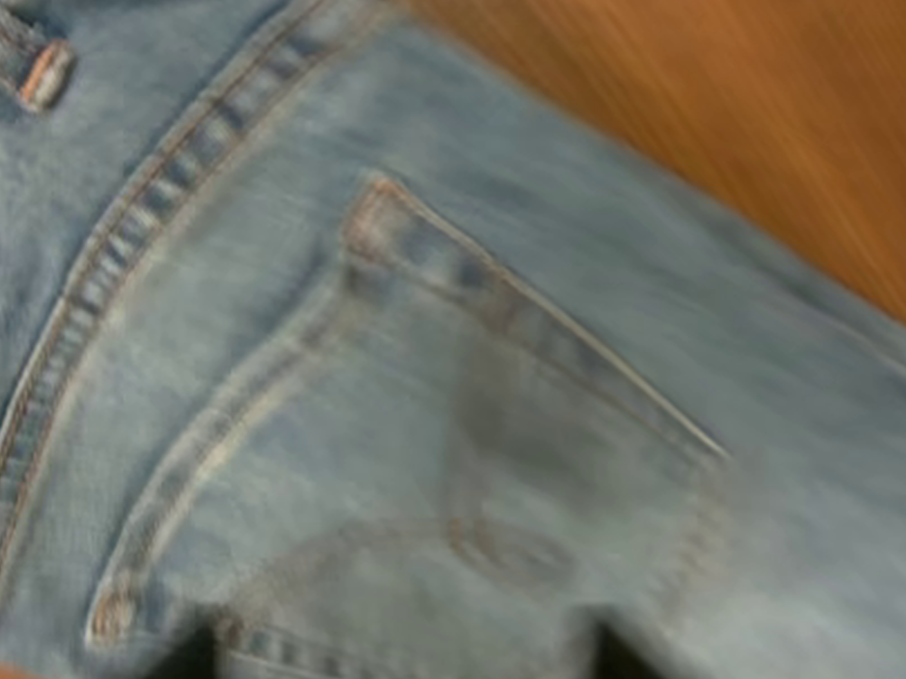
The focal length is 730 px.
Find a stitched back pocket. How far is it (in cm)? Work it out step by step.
Pixel: (433, 482)
Edge pixels: (310, 675), (576, 322)
Apparent size = sqrt((576 - 310)^2 + (675 - 322)^2) = 442 px
Real size ≈ 14.1 cm
Distance = focal length * real size / apparent size = 730 * 14.1 / 442 = 23.3 cm
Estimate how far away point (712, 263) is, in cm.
21.2
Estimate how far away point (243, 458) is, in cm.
21.6
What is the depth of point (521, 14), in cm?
19.1
